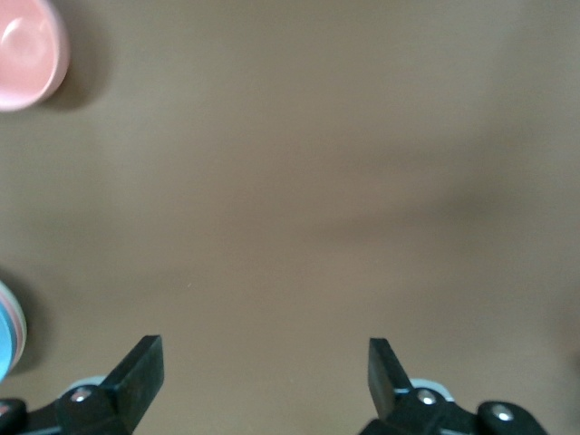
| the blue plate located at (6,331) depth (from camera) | 443 mm. |
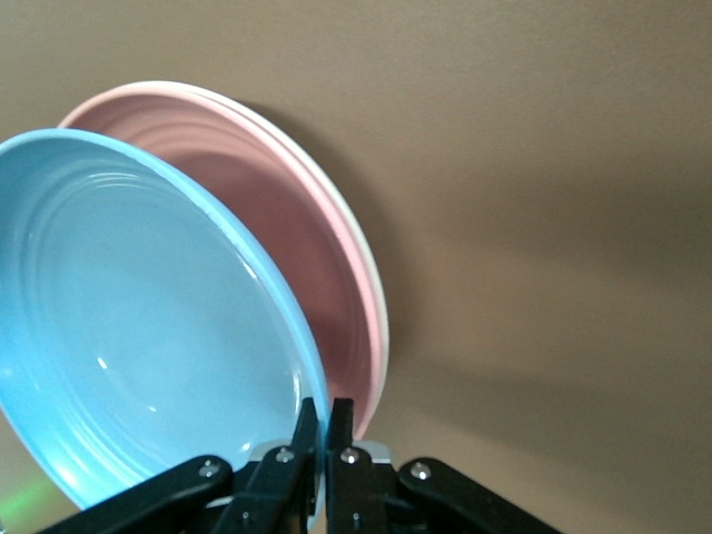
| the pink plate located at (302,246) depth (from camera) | 184 mm. |
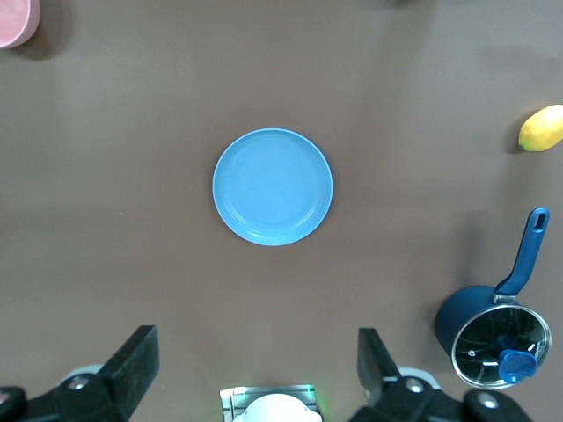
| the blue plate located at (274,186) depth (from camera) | 585 mm. |
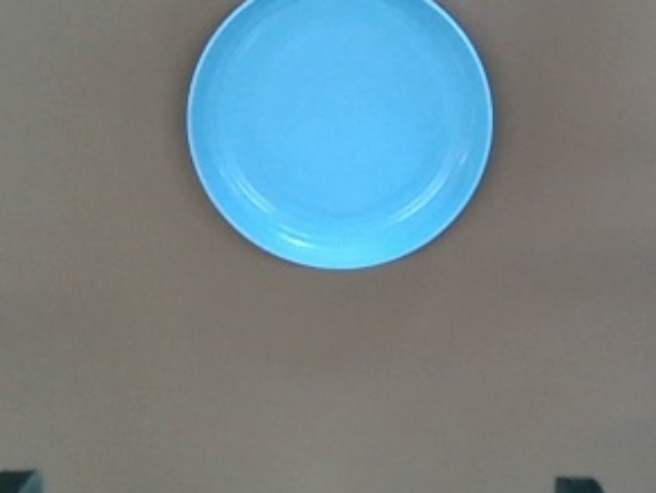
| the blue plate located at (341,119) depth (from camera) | 582 mm. |
